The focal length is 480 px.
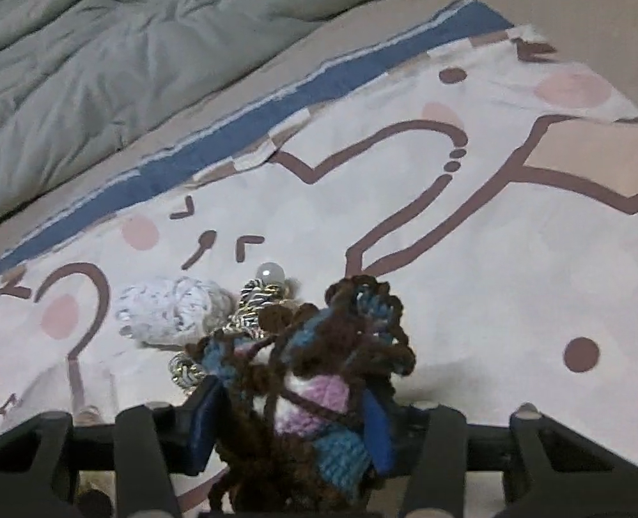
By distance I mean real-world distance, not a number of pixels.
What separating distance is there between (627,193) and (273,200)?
25.3 cm

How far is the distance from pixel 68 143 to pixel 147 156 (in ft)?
0.464

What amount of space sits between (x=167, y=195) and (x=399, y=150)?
0.657ft

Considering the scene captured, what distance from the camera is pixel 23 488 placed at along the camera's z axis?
0.180ft

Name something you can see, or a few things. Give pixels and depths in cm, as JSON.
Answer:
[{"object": "bed", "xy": [603, 17], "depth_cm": 38.2}, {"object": "printed sheet", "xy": [507, 241], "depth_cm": 26.5}]

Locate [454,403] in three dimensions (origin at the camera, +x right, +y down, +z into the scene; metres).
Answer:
(0.068, 0.072, 0.224)

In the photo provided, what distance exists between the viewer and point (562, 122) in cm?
29.0

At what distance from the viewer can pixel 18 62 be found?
0.606 metres

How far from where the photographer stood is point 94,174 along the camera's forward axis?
1.756ft

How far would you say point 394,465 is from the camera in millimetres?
91

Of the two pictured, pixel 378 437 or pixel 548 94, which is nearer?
pixel 378 437

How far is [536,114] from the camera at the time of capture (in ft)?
1.006

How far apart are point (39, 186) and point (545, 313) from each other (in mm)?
592

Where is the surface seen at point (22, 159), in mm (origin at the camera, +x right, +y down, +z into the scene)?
(-382, -132, 525)

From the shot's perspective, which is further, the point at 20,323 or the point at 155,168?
the point at 155,168

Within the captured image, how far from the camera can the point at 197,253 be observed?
1.172 ft

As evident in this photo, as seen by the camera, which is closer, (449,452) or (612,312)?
(449,452)

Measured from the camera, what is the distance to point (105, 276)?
371mm
